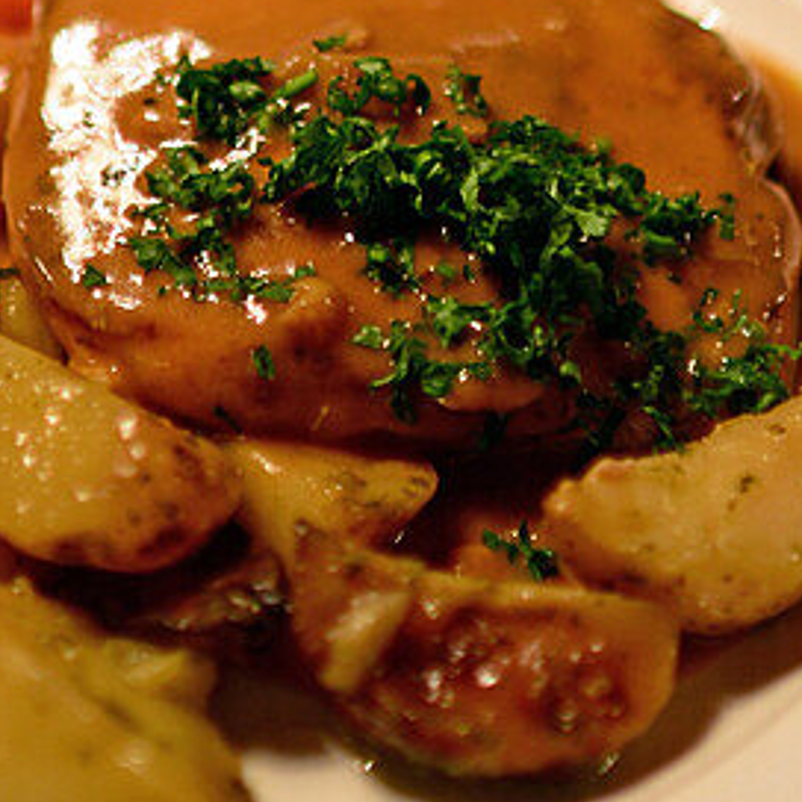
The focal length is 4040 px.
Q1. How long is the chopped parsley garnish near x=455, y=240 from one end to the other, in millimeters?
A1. about 84mm

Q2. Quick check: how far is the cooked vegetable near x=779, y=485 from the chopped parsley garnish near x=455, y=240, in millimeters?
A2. about 51mm

